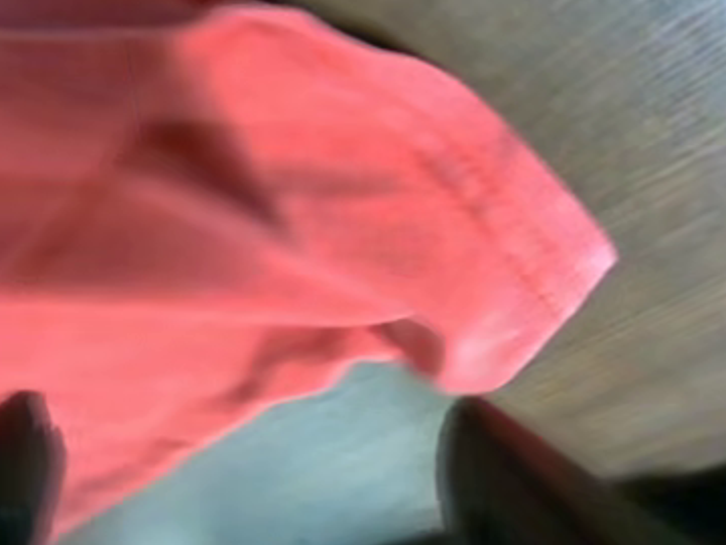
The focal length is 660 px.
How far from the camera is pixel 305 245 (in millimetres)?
138

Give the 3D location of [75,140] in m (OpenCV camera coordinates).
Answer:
(-0.056, -0.026, 0.120)

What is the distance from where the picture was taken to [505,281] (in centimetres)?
15.1

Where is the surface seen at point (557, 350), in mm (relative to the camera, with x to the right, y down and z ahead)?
(49, 20, 181)

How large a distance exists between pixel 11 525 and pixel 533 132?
0.350 feet

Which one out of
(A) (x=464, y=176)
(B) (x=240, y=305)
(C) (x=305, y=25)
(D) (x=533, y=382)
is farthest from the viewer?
(D) (x=533, y=382)

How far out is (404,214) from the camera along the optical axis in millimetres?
135

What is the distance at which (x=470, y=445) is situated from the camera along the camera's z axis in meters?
0.09

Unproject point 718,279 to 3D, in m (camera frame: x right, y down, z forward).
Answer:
(0.077, 0.001, 0.161)

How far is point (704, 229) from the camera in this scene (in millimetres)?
148

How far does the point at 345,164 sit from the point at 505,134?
29 mm

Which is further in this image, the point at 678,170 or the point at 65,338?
the point at 65,338

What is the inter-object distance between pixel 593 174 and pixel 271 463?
15.3cm

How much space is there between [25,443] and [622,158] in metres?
0.11

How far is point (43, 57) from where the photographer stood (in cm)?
10.6

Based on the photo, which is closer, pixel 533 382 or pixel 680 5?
pixel 680 5

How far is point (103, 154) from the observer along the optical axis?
0.404 feet

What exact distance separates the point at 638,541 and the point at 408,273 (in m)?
0.09

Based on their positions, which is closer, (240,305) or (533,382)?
(240,305)

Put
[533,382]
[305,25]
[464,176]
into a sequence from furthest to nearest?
1. [533,382]
2. [464,176]
3. [305,25]

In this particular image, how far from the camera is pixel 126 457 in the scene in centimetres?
21.7

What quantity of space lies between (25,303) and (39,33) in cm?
7.4

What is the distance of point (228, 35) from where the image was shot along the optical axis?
0.345 feet
